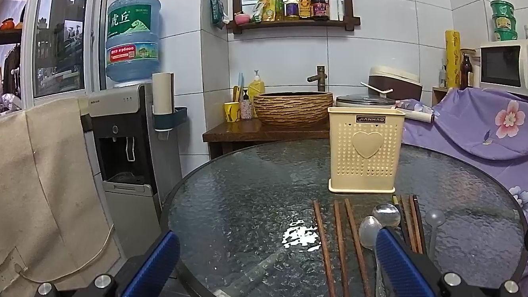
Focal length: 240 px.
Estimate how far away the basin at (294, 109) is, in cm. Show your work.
Real size ≈ 15.4 cm
Opposite edges: (293, 92), (294, 127)
Apparent size = √((294 - 293)² + (127 - 92)²) = 35 px
Depth = focal length · real size / apparent size = 240 · 15.4 / 35 = 105.6 cm
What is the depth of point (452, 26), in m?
1.137
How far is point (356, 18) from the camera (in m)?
1.195
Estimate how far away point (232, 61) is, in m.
1.397
